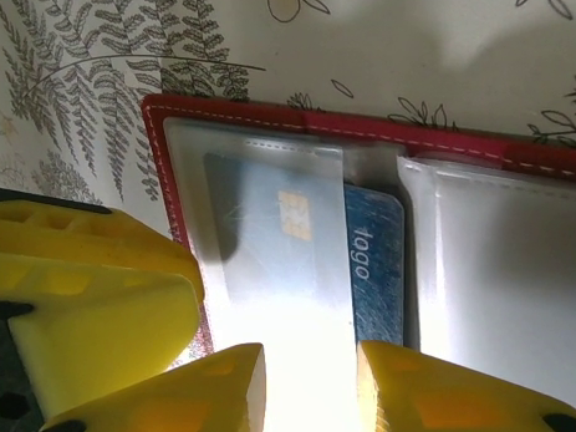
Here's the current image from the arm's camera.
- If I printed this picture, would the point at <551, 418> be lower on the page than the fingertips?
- yes
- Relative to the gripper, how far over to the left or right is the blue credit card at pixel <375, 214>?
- right: 0.5 inches
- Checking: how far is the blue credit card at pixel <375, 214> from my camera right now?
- approx. 3.9 inches
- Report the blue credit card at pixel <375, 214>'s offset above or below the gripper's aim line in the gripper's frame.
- up: 0.9 inches
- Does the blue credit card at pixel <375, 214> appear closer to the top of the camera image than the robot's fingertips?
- yes
